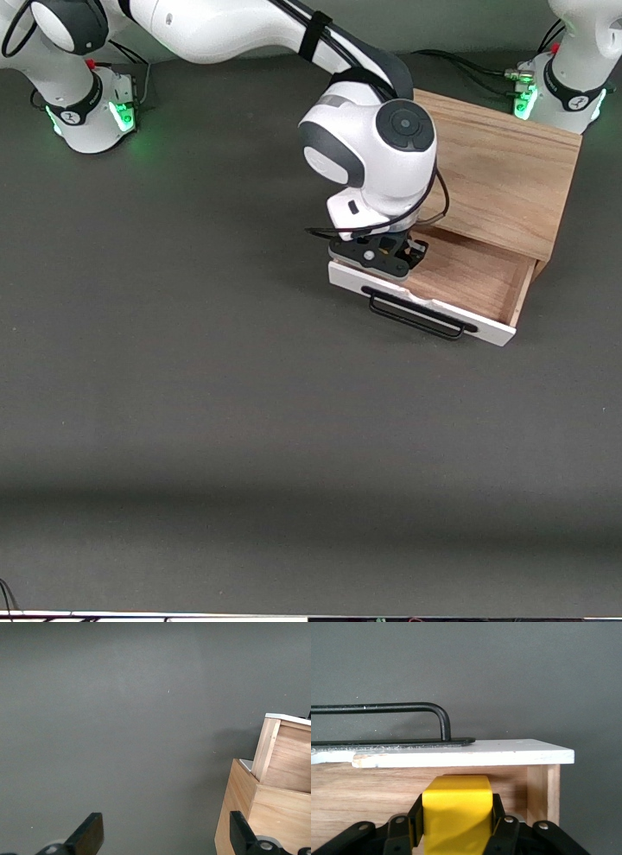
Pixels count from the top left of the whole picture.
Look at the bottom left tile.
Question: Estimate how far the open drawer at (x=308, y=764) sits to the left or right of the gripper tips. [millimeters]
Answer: 284 millimeters right

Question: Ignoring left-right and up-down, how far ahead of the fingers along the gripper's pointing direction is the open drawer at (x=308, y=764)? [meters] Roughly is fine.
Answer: 0.30 meters

